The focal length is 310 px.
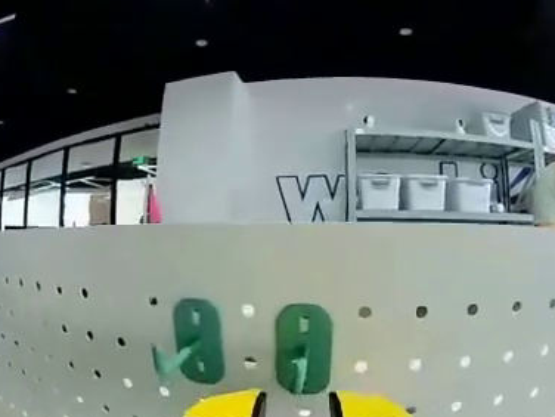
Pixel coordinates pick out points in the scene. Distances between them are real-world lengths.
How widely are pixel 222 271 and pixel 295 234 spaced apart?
3.7cm

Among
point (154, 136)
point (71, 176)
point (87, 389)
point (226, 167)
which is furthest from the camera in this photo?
point (71, 176)

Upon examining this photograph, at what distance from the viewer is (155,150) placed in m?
3.510

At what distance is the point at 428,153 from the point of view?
2383 millimetres

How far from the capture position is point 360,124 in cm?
206.1

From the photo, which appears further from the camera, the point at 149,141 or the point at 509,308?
the point at 149,141

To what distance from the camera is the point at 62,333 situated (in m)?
0.155

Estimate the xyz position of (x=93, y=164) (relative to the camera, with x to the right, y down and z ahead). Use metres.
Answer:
(-2.482, -0.654, 3.693)

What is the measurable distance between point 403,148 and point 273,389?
8.196 feet

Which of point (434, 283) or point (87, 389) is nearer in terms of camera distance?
point (434, 283)

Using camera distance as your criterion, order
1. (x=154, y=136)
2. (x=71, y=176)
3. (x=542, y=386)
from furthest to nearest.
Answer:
(x=71, y=176), (x=154, y=136), (x=542, y=386)

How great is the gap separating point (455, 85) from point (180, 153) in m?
2.632

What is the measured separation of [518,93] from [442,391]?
363.1cm

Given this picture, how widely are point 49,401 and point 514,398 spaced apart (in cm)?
31.2

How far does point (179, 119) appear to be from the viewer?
8.860 feet

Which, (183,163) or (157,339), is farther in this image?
(183,163)

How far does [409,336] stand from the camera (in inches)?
4.69

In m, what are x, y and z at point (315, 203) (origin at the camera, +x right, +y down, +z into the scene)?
(0.313, -0.044, 2.593)

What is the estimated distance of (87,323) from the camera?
0.150 metres

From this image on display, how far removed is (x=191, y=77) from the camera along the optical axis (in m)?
2.776

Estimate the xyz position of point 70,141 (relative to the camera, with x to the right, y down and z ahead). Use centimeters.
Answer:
(-308.5, -109.3, 385.7)

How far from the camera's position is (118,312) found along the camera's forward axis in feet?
0.478

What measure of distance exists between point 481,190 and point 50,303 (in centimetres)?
237.0
